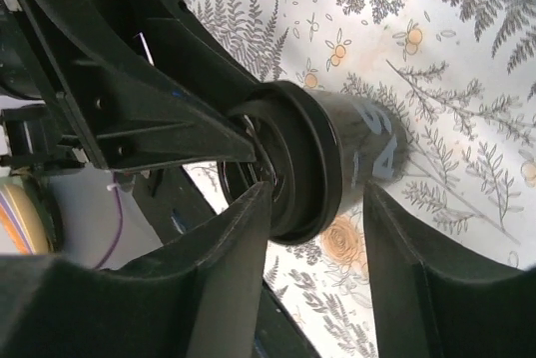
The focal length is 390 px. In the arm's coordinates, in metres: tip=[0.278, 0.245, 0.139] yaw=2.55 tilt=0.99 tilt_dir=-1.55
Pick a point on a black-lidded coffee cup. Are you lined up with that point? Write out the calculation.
Black-lidded coffee cup: pixel (324, 144)
Where the gripper would land if lowered vertically: (453, 152)
Offset right in the picture ≈ -0.018 m
Offset up in the picture ≈ 0.014 m
Picture right, in the arm's axes = (cos(yaw), sin(yaw)) = (cos(2.55), sin(2.55)) = (-0.830, 0.558)
Picture up, in the arm's axes = (-sin(yaw), cos(yaw)) = (-0.558, -0.830)
Move = offset right * picture right + offset up * picture up = -0.018 * (-0.830, 0.558) + 0.014 * (-0.558, -0.830) = (0.007, -0.022) m
Target = tip + move = (0.278, 0.245) + (0.007, -0.022) = (0.285, 0.223) m
Distance to move = sqrt(0.007^2 + (-0.022)^2) = 0.023 m
Lined up (within 0.02 m)? 0.023 >= 0.02, so no
